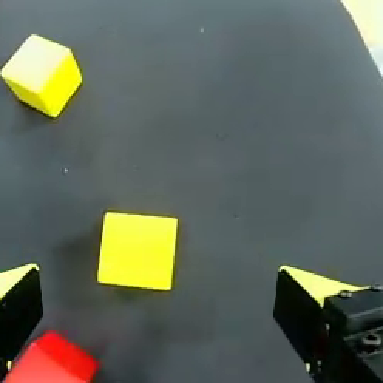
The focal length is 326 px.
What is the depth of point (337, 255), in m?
0.150
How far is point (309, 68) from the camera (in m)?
0.188
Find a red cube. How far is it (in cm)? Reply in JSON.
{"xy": [50, 372], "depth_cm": 11.1}
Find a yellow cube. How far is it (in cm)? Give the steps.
Pixel: (136, 247)
Endpoints: (101, 247), (175, 255)
Span in the image = sqrt((175 - 101)^2 + (255 - 247)^2) = 74 px
Physical span ≈ 3.0 cm
Depth = focal length * physical span / span in the image = 326 * 3.0 / 74 = 13.2 cm
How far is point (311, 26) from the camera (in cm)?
20.0
